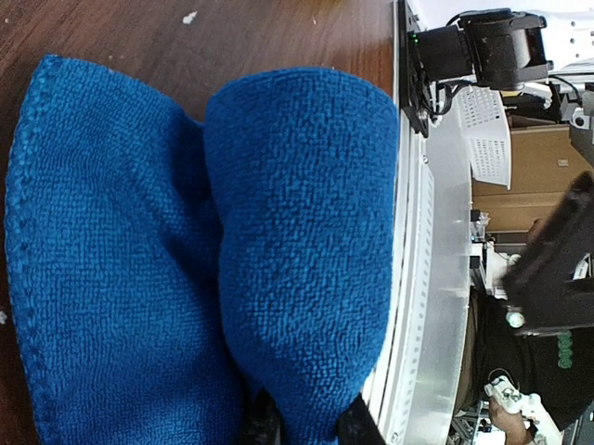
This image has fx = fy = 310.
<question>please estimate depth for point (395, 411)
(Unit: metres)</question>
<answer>0.243 metres.</answer>
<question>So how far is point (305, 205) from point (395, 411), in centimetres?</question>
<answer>25.7 centimetres.</answer>
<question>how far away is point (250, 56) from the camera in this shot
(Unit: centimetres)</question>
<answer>11.6 centimetres.</answer>
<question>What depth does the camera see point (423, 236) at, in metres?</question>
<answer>0.300 metres.</answer>
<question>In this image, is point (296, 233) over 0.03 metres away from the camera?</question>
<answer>Yes.</answer>
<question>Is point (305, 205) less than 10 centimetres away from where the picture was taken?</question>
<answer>Yes.</answer>
